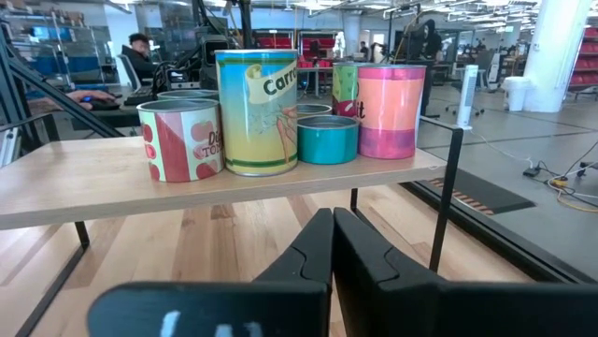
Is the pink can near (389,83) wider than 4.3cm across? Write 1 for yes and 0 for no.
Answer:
1
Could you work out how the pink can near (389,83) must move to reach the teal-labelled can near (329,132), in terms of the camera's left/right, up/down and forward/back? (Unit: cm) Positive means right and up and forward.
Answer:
-5.2, -4.2, 0.2
